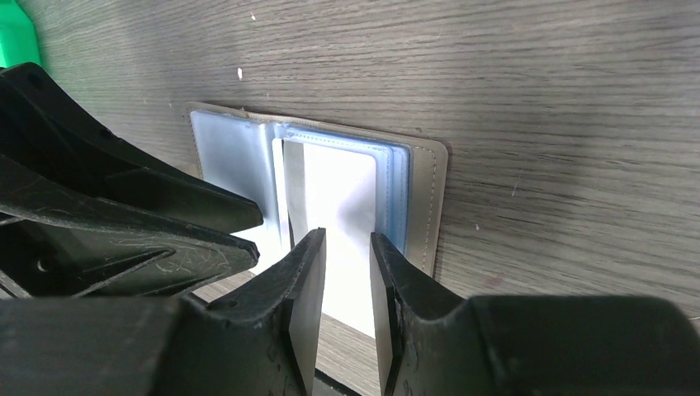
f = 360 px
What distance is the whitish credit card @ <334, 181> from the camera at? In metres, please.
0.155 m

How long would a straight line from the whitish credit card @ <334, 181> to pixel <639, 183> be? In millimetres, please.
104 mm

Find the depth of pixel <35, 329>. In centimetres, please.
3.2 cm

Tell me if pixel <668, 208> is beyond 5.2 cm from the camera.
yes

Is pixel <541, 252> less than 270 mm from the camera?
yes

